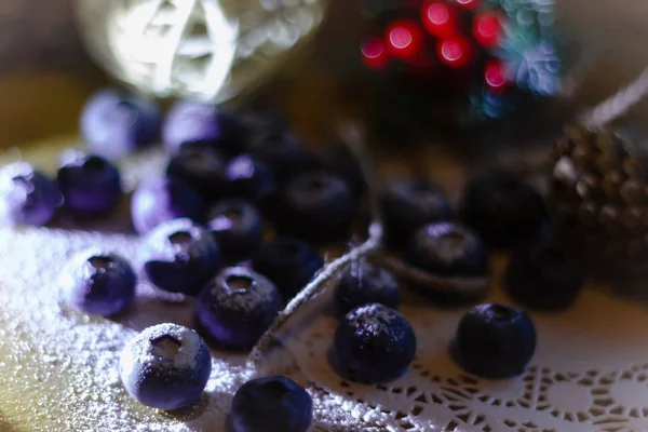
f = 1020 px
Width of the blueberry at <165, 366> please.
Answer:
0.6 inches
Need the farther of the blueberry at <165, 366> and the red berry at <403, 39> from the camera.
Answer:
the red berry
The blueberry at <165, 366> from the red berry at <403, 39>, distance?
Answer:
4.3 inches
